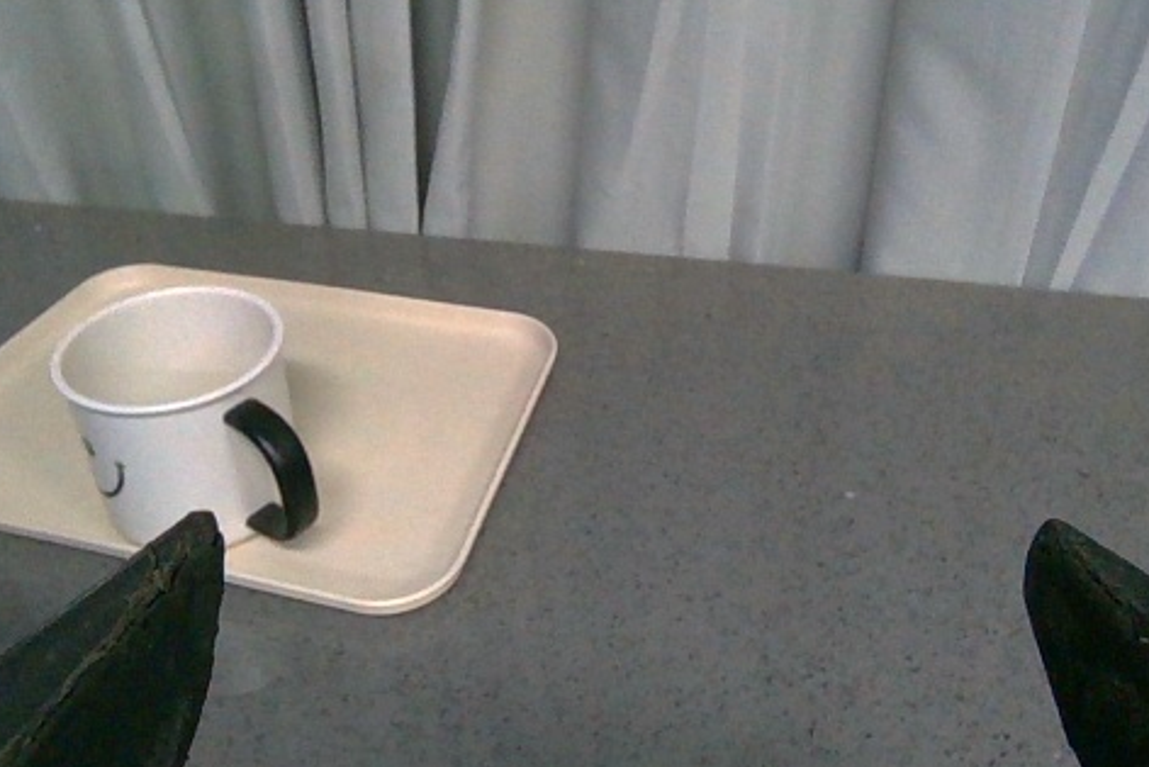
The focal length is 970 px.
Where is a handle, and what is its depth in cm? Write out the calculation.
Location: (288, 517)
Opposite edges: (258, 402), (290, 537)
Apparent size = √((290 − 258)² + (537 − 402)²) = 139 px
Actual size ≈ 5.9 cm
Depth = focal length × actual size ÷ apparent size = 970 × 5.9 ÷ 139 = 41.2 cm
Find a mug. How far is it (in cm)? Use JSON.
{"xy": [169, 378], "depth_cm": 46.0}
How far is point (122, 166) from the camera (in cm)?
72.9
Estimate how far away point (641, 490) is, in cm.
46.6
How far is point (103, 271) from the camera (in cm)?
66.0
